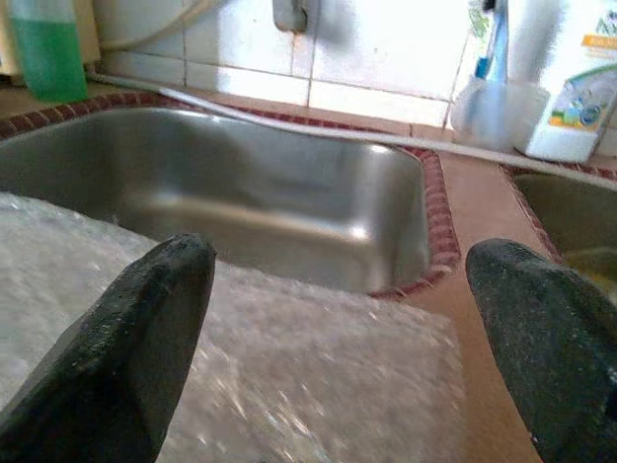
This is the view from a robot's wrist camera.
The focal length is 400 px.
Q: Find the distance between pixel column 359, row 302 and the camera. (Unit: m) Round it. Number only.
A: 0.18
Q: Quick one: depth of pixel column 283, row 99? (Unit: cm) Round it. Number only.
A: 58
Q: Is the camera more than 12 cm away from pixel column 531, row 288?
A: No
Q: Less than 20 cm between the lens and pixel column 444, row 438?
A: Yes
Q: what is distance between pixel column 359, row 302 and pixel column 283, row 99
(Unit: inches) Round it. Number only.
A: 18
